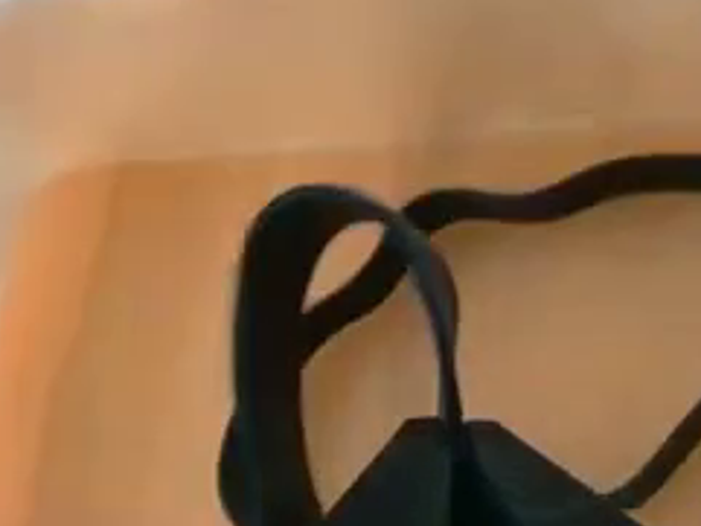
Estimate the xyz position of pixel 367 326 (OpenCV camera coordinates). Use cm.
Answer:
(0.4, 1.6, 23.1)

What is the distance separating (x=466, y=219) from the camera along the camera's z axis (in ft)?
0.76

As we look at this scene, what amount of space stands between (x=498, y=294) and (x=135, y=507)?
0.11 m

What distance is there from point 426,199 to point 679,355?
71mm

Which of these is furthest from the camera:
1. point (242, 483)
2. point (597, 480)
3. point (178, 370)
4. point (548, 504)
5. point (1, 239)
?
point (1, 239)

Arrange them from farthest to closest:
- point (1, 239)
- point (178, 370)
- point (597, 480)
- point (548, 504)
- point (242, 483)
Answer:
point (1, 239)
point (178, 370)
point (242, 483)
point (597, 480)
point (548, 504)

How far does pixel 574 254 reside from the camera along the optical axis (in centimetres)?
21.7

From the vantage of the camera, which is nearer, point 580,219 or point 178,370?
point 580,219

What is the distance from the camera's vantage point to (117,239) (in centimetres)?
27.7

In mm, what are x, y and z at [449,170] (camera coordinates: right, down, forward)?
(25, -23, 240)

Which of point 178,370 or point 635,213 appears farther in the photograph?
point 178,370

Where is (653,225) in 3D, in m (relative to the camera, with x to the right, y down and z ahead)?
(0.069, -0.008, 0.212)

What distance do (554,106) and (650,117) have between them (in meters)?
0.02

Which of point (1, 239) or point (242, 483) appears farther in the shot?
point (1, 239)

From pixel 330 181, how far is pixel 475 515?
0.17 meters

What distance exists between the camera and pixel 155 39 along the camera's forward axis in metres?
0.24

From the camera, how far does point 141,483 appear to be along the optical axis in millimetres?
242

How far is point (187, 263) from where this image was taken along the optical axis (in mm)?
263

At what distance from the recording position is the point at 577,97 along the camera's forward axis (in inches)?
9.05

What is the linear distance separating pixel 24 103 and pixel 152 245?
55 millimetres

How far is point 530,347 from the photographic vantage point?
0.21 metres

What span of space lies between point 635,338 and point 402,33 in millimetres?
88

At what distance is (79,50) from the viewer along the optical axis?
0.815ft
